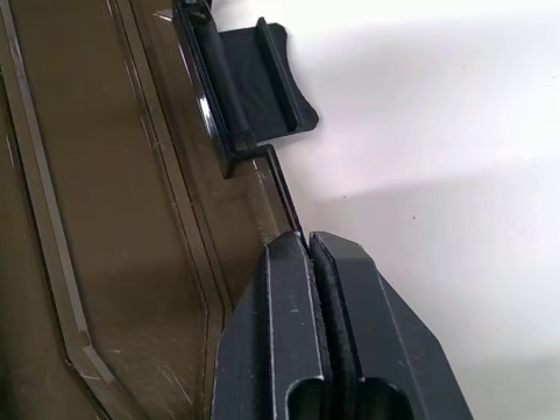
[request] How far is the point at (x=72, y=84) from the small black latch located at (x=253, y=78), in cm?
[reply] approximately 4.5 centimetres
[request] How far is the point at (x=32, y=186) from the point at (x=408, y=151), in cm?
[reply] approximately 9.5 centimetres
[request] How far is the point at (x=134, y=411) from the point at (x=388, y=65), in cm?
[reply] approximately 11.1 centimetres
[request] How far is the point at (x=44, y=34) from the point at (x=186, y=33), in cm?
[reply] approximately 3.8 centimetres
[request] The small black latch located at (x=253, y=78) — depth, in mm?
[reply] approximately 120 millimetres
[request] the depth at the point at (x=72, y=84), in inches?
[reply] approximately 4.3 inches
